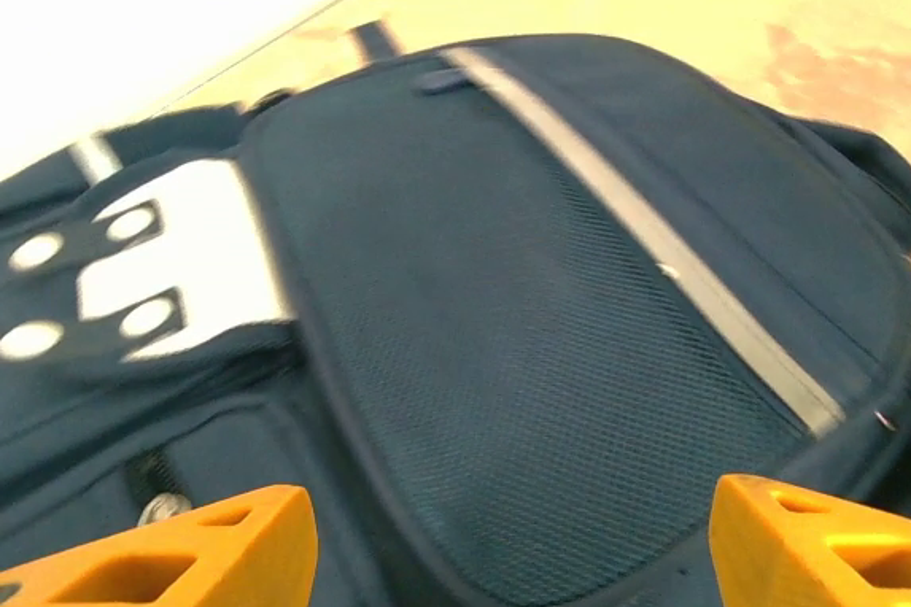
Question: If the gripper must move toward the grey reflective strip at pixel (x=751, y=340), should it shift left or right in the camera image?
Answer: Right.

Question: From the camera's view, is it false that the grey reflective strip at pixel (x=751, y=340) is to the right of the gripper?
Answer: No.

